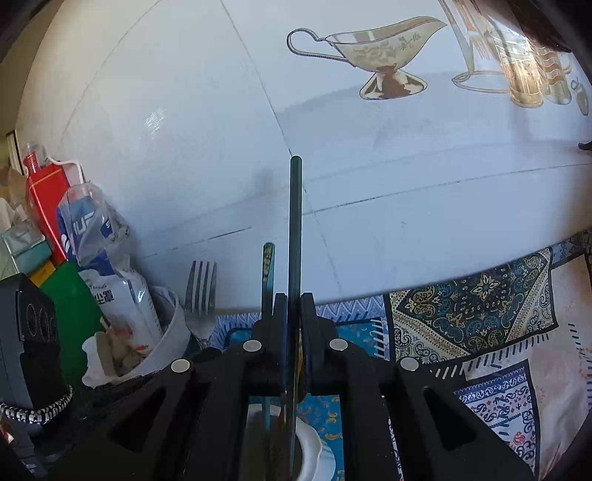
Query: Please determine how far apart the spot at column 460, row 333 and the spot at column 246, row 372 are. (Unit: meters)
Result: approximately 0.259 meters
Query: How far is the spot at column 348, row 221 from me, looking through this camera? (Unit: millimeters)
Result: approximately 205 millimeters
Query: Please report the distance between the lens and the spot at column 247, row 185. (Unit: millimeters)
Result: approximately 209 millimeters
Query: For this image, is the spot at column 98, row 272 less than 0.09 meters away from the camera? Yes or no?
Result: no
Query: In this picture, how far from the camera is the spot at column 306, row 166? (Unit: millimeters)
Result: approximately 186 millimeters
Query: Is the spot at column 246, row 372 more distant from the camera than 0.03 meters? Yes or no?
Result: yes
